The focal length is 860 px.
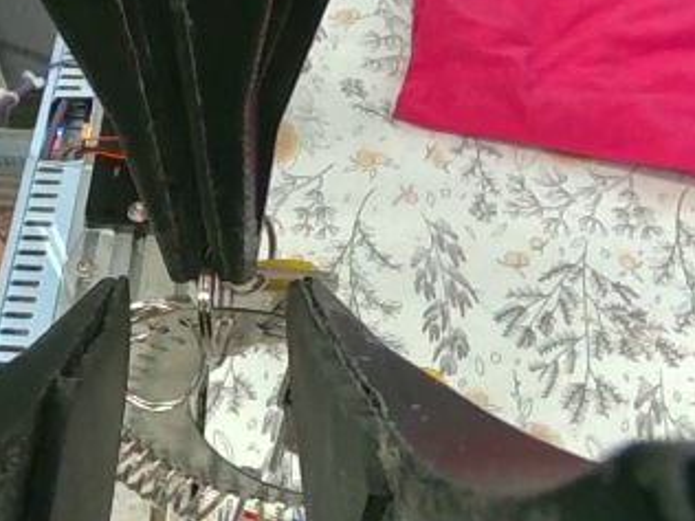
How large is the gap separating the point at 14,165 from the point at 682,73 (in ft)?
1.519

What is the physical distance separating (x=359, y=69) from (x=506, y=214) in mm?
152

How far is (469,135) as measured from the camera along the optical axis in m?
0.597

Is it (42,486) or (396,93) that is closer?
(42,486)

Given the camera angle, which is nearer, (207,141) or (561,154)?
(207,141)

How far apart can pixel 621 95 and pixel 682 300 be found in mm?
145

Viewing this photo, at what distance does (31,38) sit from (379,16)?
0.266m

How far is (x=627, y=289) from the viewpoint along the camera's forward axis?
54.7 cm

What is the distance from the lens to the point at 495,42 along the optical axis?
23.88 inches

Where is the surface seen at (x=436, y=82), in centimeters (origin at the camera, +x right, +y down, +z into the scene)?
(6.0, -12.3, 60.2)

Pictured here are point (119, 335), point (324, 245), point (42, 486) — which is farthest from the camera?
point (324, 245)

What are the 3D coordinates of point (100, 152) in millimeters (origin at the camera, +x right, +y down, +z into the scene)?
(-165, -72, 557)

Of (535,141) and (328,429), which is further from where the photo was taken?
(535,141)

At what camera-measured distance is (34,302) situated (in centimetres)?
50.2

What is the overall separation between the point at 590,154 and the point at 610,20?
4.66 inches

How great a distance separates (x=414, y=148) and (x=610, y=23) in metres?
0.179

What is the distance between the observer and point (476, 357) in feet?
1.688

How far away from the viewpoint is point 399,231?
1.819 feet

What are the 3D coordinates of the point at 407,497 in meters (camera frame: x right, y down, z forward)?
(0.004, 0.016, 0.060)

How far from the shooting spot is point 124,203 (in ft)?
1.770

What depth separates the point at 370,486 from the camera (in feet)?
0.247

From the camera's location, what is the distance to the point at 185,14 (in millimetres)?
117

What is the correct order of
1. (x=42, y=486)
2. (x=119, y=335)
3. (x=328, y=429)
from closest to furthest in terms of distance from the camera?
(x=42, y=486)
(x=328, y=429)
(x=119, y=335)
